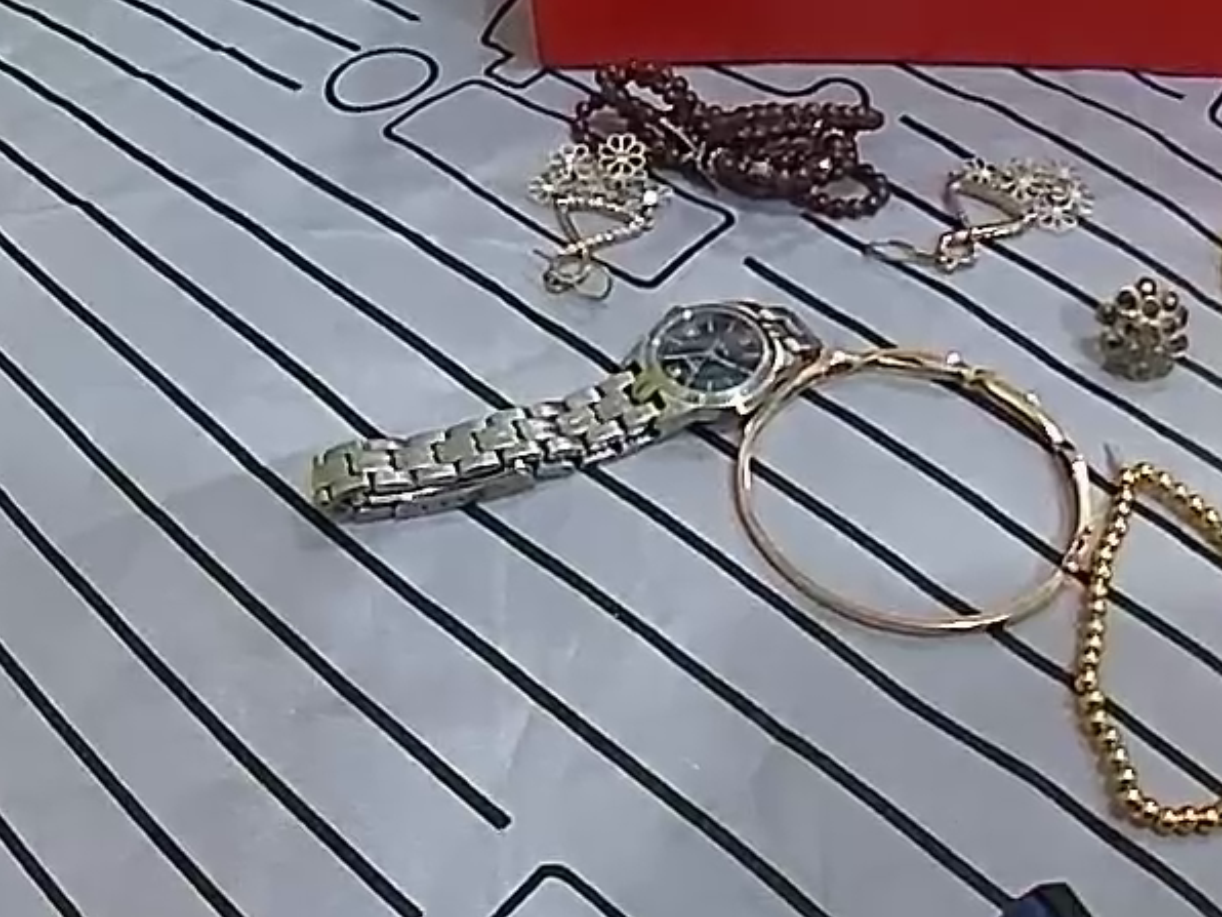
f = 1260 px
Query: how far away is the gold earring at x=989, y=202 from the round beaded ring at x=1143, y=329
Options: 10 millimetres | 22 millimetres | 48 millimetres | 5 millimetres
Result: 48 millimetres
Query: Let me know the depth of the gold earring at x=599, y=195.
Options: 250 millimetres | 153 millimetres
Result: 250 millimetres
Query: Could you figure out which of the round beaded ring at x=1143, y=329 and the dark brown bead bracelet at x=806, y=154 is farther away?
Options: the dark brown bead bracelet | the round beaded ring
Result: the dark brown bead bracelet
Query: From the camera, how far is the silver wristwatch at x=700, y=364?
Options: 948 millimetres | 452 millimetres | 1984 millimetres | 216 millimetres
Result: 216 millimetres
